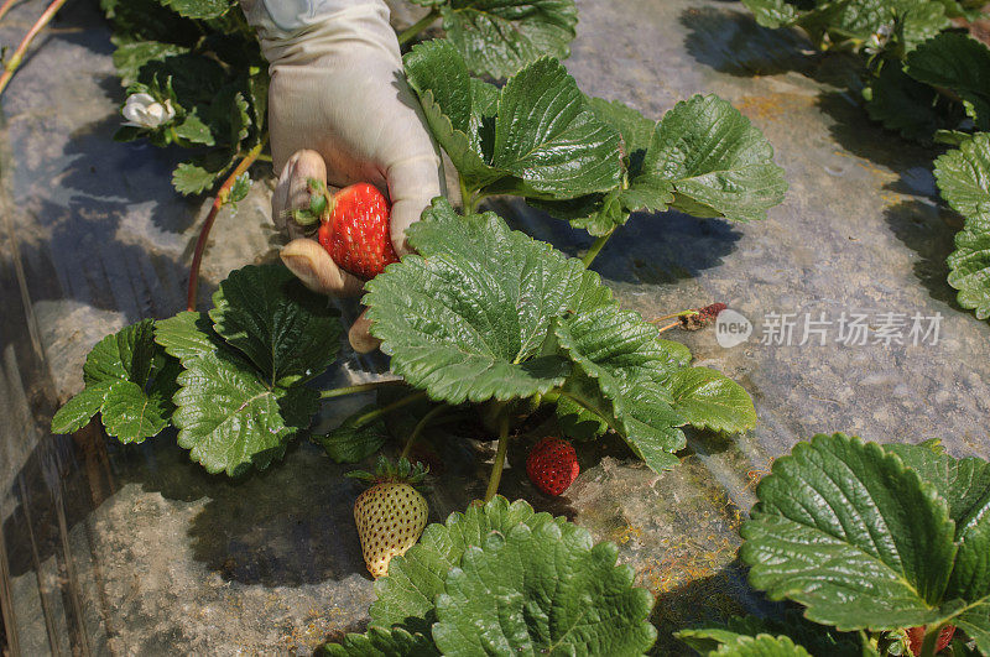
Between the strawberry plant seen at 433,343 and the strawberry calyx seen at 394,473, the bigger item is the strawberry plant.
The green strawberry leaf seen at 475,307 sits 617 millimeters from the camera.
The green strawberry leaf seen at 475,307 is approximately 115 millimeters in width.
Depth comparison of the strawberry calyx seen at 394,473 and the plant stem seen at 213,218: the farther is the plant stem.
The range from the camera to the strawberry plant seen at 433,343 is 596 millimeters.
